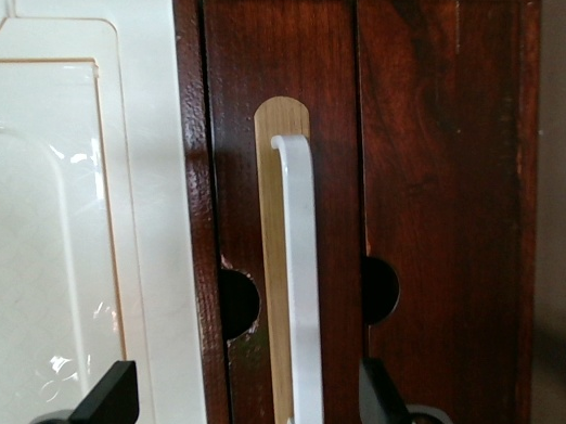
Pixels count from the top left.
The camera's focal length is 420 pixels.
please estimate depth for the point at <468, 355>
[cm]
25.9 centimetres
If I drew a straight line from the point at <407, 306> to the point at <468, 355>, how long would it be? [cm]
5.5 centimetres
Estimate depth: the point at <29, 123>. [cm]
20.1 centimetres
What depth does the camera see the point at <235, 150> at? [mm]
219 millimetres
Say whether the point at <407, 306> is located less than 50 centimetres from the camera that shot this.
yes
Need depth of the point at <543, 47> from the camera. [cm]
23.9 centimetres
